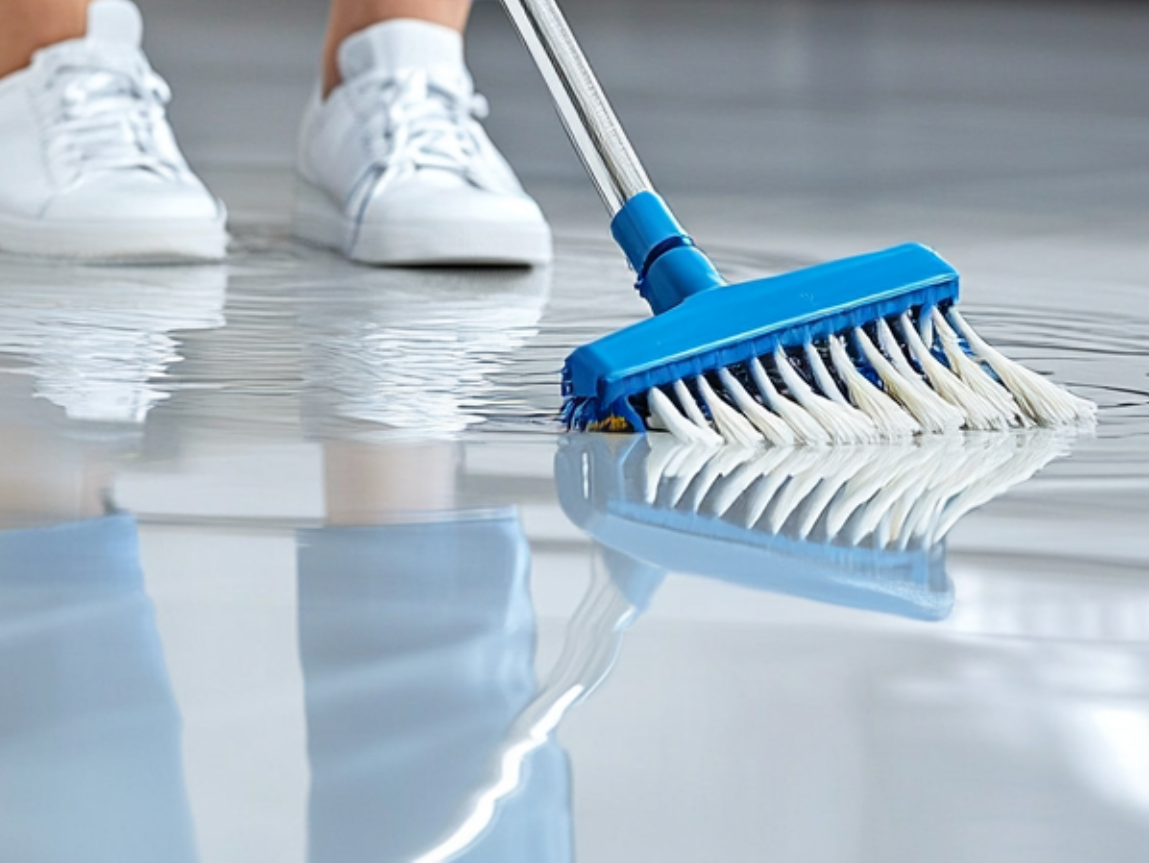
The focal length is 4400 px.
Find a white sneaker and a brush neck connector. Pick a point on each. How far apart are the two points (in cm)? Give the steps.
White sneaker: pixel (73, 154), depth: about 215.9 cm
Brush neck connector: pixel (660, 254), depth: about 176.9 cm
Gap in the image plane: about 24.9 cm
Depth gap = 215.9 - 176.9 = 39.0 cm
Straight-line distance = sqrt(gap in the image plane^2 + depth gap^2) = sqrt(24.9^2 + 39.0^2) = 46.3 cm
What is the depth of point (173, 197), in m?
2.141
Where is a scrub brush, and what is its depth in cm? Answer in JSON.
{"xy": [700, 323], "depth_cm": 170.9}
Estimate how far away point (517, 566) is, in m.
1.585
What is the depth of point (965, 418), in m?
1.753
